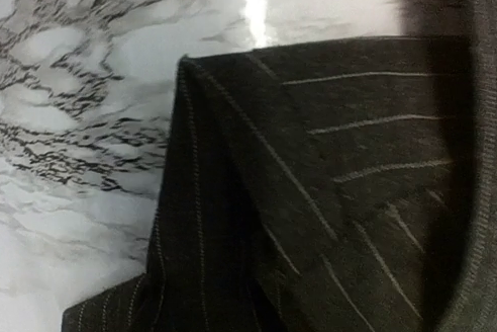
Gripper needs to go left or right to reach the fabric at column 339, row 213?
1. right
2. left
1.
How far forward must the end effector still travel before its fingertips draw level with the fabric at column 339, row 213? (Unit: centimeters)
1.2cm
